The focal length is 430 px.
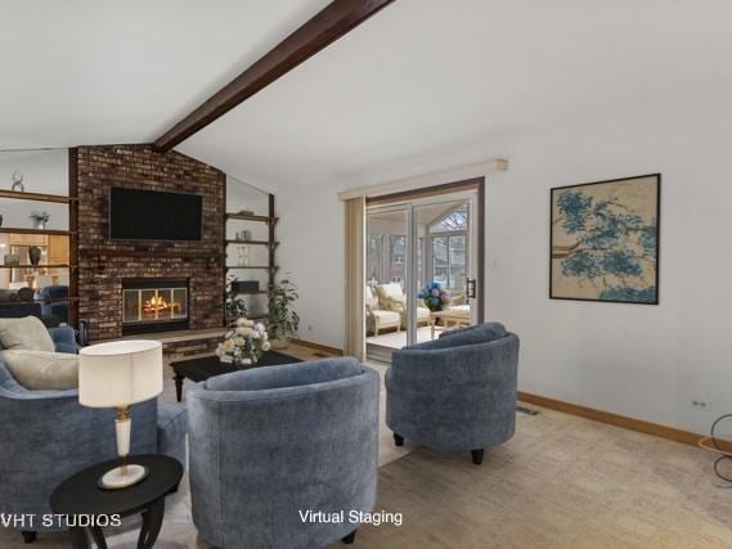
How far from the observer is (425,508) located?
232 cm

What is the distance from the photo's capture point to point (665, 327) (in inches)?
134

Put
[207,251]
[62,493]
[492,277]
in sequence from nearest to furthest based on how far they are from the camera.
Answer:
[62,493] → [492,277] → [207,251]

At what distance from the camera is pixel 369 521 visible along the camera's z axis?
7.20ft

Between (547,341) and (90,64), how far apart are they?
14.7 feet

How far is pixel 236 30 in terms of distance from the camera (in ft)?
9.92

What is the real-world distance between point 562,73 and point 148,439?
11.7 ft

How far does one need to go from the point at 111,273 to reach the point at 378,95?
4.31 metres

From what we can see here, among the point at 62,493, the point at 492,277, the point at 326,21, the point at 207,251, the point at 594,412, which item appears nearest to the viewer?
the point at 62,493

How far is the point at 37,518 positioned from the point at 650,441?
3.89 metres

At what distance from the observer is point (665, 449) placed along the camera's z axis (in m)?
3.19

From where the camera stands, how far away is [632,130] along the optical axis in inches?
139

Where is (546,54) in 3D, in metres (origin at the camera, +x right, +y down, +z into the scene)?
(1.23, -1.51, 3.00)

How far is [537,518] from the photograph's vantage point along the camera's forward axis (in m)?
2.26

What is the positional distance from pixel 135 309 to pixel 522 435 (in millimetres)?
5203

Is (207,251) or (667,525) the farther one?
(207,251)

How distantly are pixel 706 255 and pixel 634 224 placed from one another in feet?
1.70

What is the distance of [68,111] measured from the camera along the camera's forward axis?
4.08 metres

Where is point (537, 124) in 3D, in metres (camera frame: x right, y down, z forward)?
(1.54, -1.36, 3.96)

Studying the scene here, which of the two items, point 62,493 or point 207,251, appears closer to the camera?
point 62,493

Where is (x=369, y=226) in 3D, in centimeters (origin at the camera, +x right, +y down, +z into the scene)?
(5, -66, 602)

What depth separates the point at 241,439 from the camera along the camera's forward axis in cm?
161

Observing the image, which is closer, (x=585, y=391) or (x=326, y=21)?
(x=326, y=21)
